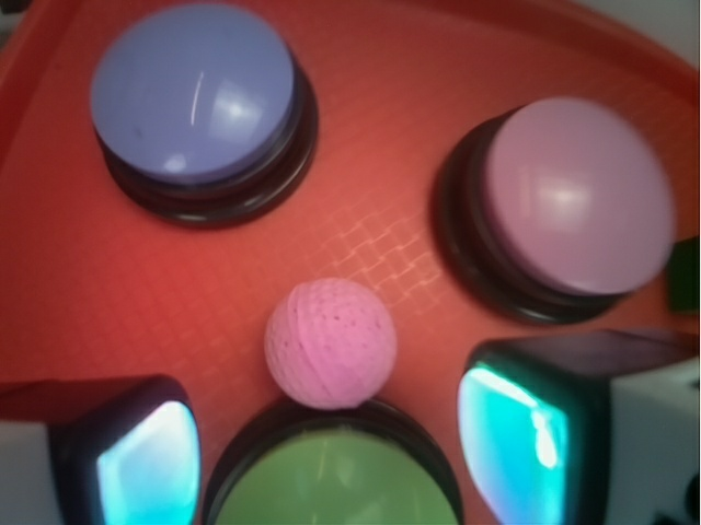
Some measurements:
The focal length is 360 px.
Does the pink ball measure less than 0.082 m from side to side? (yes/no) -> yes
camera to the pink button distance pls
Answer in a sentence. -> The camera sees the pink button at a depth of 0.111 m.
